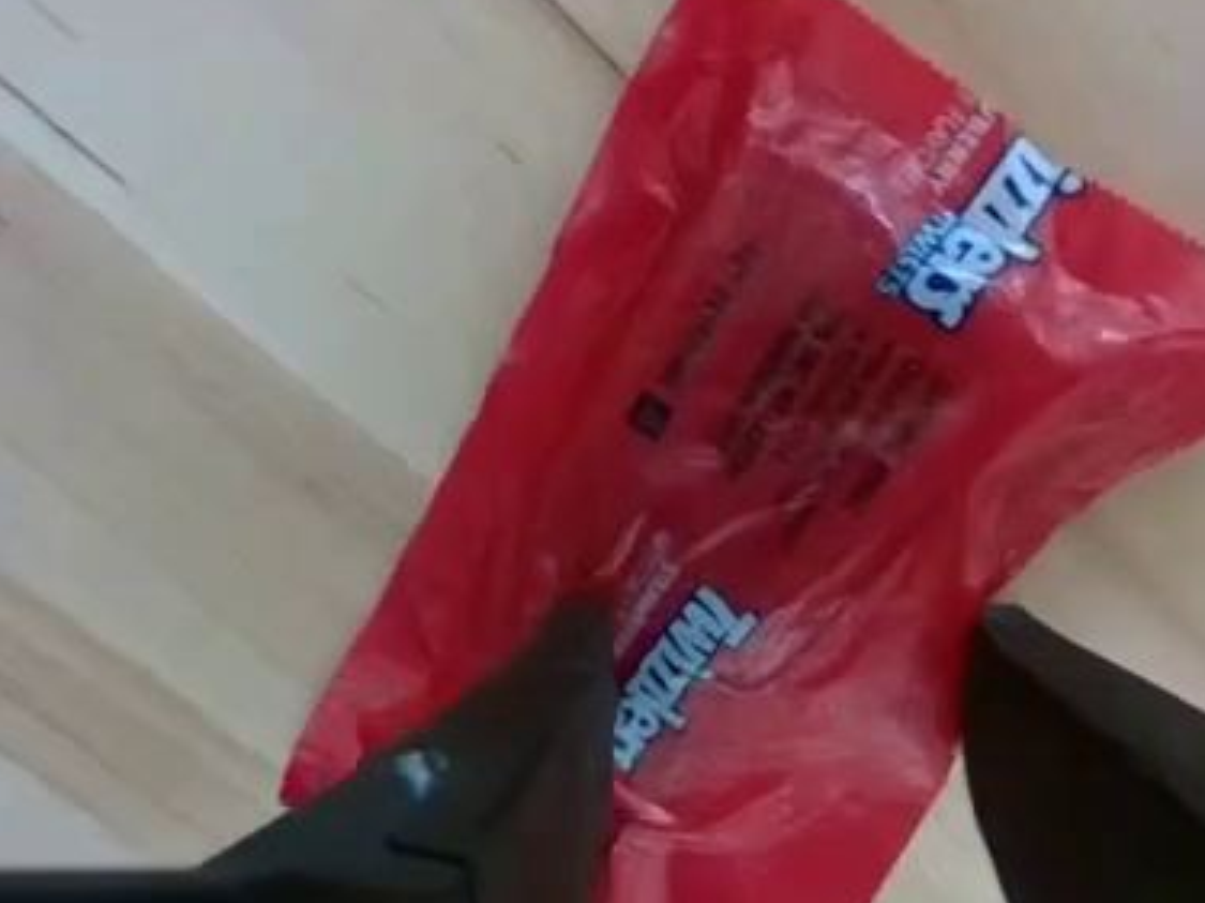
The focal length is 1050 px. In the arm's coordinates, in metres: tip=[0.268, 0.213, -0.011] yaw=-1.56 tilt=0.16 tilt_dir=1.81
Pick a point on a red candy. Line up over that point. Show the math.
Red candy: at (811, 486)
Going straight down, the gripper lands at: (814, 659)
Offset right in the image ≈ -0.001 m
Offset up in the image ≈ 0.025 m
Image right, in the arm's axes = (cos(yaw), sin(yaw)) = (cos(-1.56), sin(-1.56)) = (0.011, -1.000)
Image up, in the arm's axes = (-sin(yaw), cos(yaw)) = (1.000, 0.011)
Move = offset right × image right + offset up × image up = -0.001 × (0.011, -1.000) + 0.025 × (1.000, 0.011) = (0.025, 0.001) m
Target = tip + move = (0.268, 0.213) + (0.025, 0.001) = (0.293, 0.214) m
Distance to move = √(0.025² + 0.001²) = 0.025 m
Lined up before moving (within 0.02 m)? 0.025 ≥ 0.02, so no
